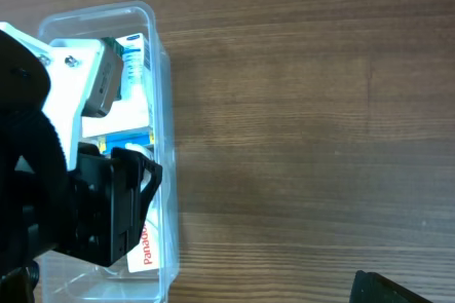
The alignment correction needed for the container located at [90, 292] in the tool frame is 125 mm to the left and 218 mm down.
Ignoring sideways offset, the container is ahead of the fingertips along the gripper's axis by 209 mm.
